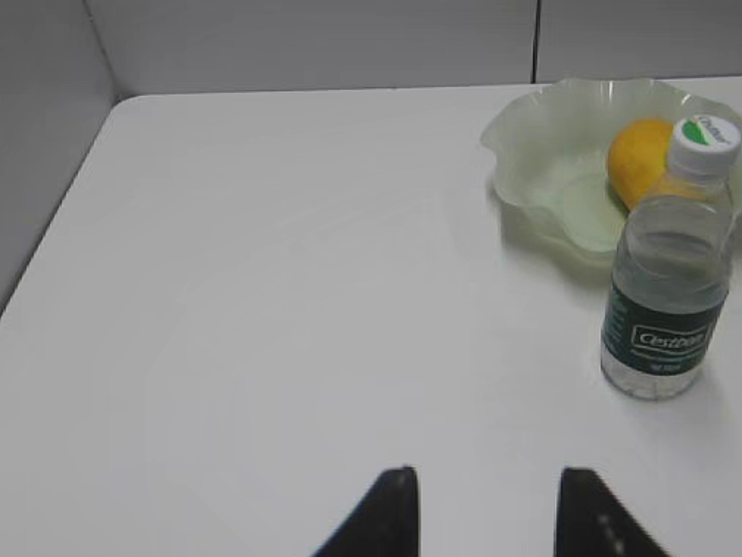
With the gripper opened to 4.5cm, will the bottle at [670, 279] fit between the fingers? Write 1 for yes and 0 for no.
0
